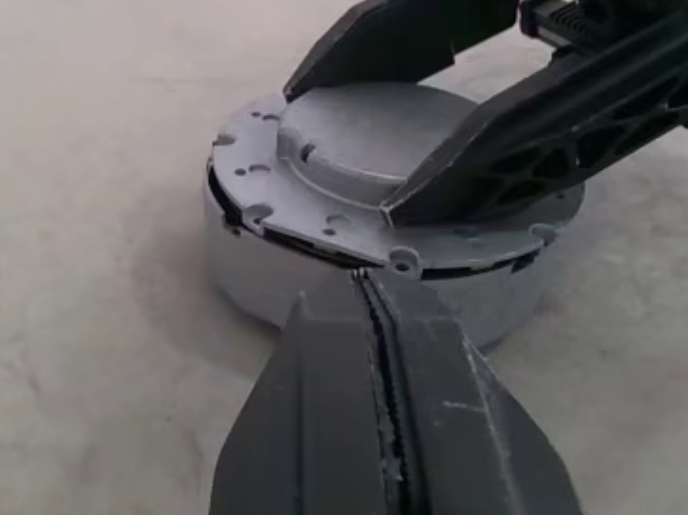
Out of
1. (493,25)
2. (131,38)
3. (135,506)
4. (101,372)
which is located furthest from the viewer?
(131,38)

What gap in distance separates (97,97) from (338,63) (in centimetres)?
10.6

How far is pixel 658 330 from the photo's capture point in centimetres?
18.6

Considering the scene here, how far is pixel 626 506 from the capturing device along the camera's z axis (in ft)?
0.480

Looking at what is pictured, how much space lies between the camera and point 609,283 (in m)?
0.200

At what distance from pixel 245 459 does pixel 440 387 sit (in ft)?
0.062

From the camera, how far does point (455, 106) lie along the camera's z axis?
0.666 feet

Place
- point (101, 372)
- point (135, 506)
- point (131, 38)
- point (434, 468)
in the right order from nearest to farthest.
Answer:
1. point (434, 468)
2. point (135, 506)
3. point (101, 372)
4. point (131, 38)

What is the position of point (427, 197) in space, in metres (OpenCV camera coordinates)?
(0.017, -0.013, 0.159)

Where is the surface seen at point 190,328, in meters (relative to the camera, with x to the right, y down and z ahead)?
(-0.037, 0.017, 0.176)

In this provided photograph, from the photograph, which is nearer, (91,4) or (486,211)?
(486,211)

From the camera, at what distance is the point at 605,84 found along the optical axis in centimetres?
15.3

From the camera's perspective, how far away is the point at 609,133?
0.524 feet

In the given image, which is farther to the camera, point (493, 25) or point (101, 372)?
point (493, 25)

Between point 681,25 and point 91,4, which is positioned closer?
point 681,25

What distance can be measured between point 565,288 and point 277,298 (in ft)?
0.254

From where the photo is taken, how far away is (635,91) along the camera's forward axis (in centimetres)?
15.4

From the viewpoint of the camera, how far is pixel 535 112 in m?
0.152

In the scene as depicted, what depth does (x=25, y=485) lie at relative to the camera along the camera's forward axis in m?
0.138

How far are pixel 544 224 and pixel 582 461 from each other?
51mm

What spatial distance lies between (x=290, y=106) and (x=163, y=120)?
0.079m

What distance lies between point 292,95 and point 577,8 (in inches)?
3.03

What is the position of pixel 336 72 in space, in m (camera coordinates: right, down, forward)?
(-0.002, -0.052, 0.209)
